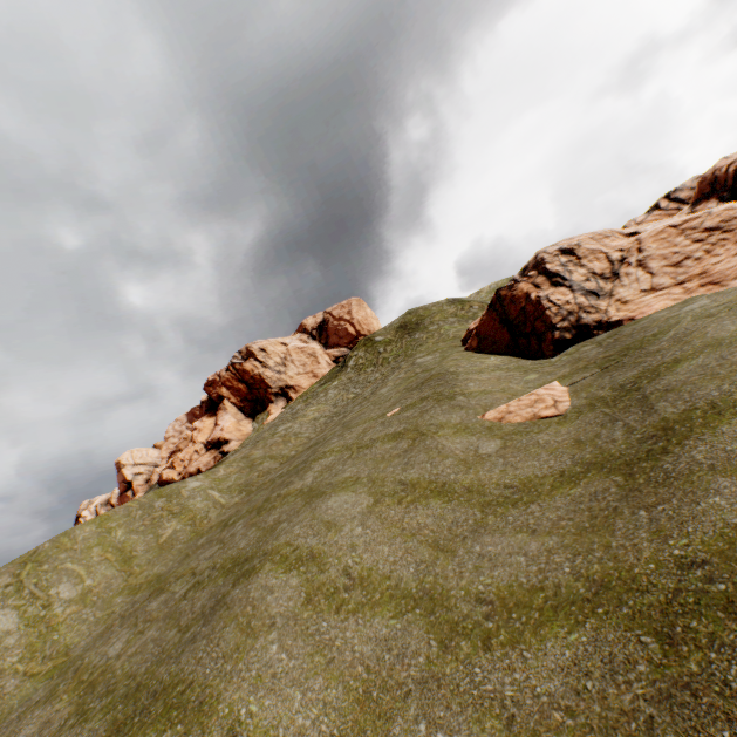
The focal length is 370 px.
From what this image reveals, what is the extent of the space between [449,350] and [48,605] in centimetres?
2558

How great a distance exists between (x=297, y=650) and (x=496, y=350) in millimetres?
19231

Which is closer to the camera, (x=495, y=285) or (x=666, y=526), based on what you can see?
(x=666, y=526)

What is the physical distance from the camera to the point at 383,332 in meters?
47.8

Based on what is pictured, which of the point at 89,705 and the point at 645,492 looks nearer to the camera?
the point at 645,492

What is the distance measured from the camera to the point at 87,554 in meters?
17.1

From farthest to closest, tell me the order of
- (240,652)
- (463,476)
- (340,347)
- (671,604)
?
(340,347) → (463,476) → (240,652) → (671,604)

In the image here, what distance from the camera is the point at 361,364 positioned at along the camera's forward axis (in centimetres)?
4100

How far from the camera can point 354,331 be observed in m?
52.6

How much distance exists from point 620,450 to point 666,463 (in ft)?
4.30

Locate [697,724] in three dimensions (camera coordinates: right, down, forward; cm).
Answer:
(293, 318, 332)

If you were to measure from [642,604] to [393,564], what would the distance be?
468 cm

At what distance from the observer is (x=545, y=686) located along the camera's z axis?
14.8 ft

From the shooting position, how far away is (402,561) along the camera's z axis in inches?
316

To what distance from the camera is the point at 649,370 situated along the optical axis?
991cm

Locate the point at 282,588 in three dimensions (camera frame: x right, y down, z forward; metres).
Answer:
(-1.91, 4.93, 8.33)

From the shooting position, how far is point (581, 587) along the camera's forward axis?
17.8 ft

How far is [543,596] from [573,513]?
6.21 ft

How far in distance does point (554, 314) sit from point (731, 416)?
507 inches

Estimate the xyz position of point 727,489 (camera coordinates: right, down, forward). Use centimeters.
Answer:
(488, 165, 511)

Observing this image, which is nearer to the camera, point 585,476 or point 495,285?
point 585,476

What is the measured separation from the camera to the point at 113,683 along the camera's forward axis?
29.3 ft

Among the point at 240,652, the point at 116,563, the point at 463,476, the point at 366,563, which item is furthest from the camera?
the point at 116,563
